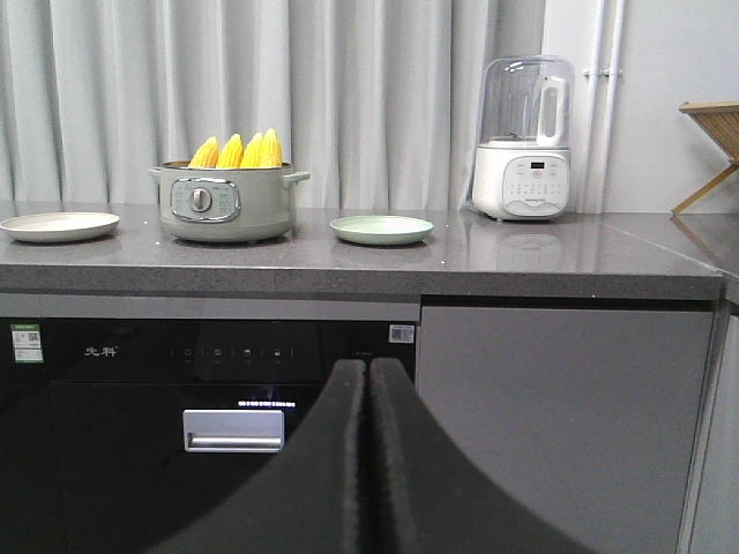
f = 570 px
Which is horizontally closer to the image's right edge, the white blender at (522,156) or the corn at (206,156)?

the white blender

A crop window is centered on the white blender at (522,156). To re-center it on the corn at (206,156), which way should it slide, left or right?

left

